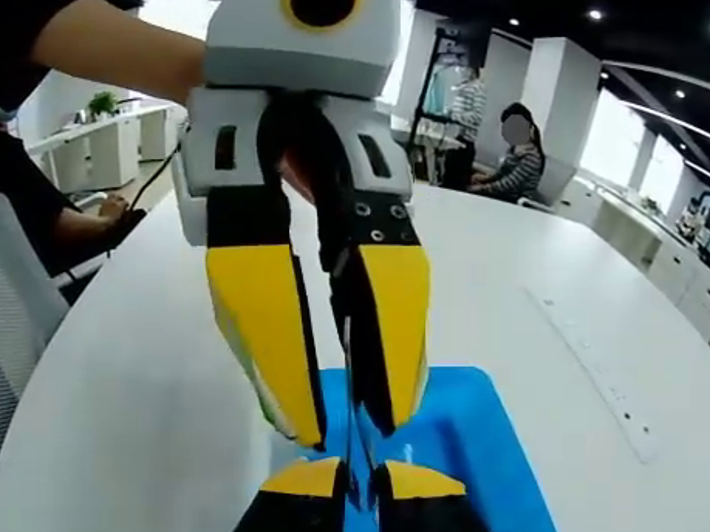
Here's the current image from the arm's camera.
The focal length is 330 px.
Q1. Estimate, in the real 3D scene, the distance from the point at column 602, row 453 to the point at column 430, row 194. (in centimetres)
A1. That's roughly 63.9 cm.

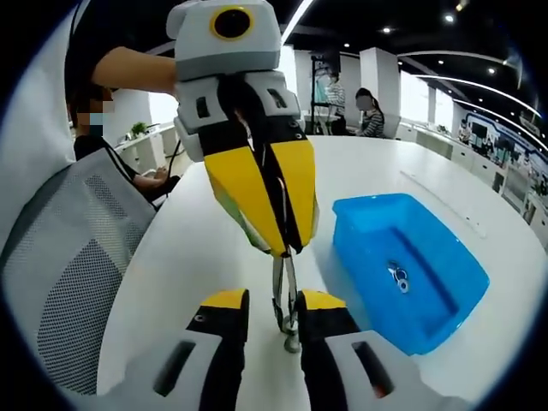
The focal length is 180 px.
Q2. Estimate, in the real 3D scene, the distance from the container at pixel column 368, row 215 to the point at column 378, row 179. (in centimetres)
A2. That's roughly 21.2 cm.

